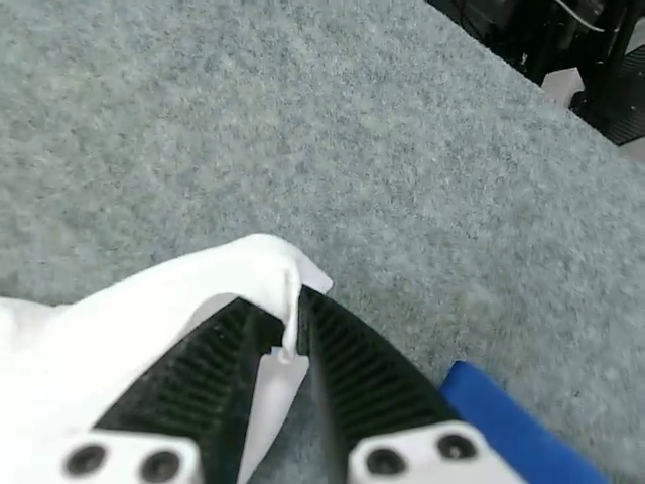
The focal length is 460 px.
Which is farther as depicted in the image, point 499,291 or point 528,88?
point 528,88

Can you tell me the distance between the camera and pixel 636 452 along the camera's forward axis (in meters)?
0.194

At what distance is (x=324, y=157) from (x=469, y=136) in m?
0.070

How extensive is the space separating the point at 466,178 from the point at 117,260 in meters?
0.145

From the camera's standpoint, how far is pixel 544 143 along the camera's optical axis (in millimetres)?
217

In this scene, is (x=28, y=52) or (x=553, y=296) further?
(x=553, y=296)

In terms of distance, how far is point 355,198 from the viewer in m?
0.186

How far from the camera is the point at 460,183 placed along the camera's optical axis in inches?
7.89

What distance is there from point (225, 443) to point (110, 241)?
97 millimetres

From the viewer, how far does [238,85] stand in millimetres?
183

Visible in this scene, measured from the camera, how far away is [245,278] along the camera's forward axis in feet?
0.440

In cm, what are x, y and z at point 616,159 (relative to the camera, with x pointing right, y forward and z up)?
(14.8, 22.7, 3.8)

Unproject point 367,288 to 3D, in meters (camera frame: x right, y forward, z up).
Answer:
(0.020, 0.179, -0.021)

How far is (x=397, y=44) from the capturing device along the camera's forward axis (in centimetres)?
20.8

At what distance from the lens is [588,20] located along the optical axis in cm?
105.4

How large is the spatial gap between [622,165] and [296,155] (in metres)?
0.165

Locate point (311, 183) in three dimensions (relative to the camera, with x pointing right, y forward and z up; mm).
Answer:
(-2, 182, 21)

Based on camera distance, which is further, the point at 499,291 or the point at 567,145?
the point at 567,145

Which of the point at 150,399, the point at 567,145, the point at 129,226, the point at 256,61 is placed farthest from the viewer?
the point at 567,145

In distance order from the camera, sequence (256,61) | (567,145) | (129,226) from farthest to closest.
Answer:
(567,145)
(256,61)
(129,226)

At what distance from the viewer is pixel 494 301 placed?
19.2cm

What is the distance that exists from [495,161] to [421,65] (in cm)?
5.5

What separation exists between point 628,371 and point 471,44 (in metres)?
0.164
